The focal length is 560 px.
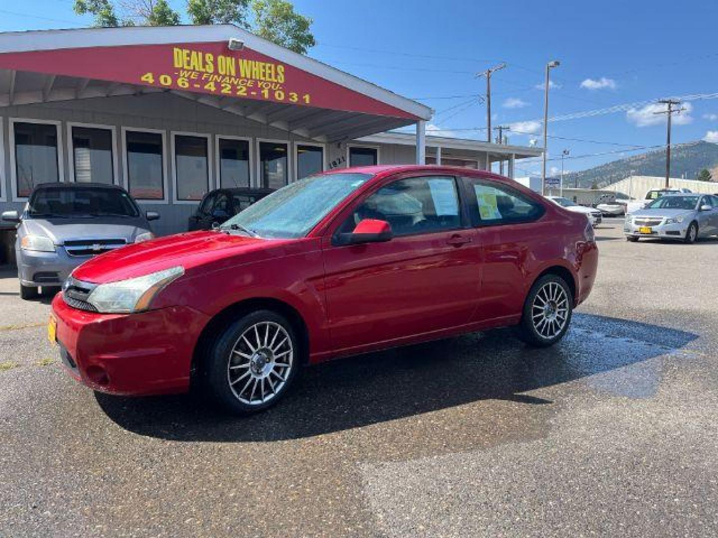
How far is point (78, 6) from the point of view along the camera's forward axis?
2481 cm

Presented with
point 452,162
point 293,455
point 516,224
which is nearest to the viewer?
point 293,455

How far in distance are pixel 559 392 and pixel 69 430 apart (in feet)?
10.7

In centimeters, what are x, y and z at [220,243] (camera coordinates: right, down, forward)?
(-95, -17, 381)

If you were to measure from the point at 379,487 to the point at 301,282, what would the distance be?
54.7 inches

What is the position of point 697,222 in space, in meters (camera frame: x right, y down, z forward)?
(9.94, -1.36, 16.44)

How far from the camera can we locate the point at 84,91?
468 inches

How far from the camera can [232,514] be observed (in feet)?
8.35

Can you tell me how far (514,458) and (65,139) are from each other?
42.3ft

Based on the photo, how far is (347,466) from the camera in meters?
2.97

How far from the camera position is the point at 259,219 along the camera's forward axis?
4.32m

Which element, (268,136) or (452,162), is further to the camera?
(452,162)

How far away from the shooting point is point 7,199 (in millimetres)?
12117

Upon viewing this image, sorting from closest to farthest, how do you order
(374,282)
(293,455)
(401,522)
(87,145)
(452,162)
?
(401,522) → (293,455) → (374,282) → (87,145) → (452,162)

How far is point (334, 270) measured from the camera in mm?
3734

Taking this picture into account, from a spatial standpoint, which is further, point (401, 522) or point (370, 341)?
point (370, 341)

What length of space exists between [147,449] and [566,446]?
2382 mm

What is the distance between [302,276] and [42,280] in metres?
4.81

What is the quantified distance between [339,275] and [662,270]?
9012mm

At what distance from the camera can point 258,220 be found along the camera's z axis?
14.2ft

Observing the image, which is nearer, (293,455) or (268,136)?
(293,455)

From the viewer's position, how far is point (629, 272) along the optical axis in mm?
10258

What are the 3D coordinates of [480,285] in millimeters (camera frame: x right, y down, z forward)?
(972, 134, 4477)
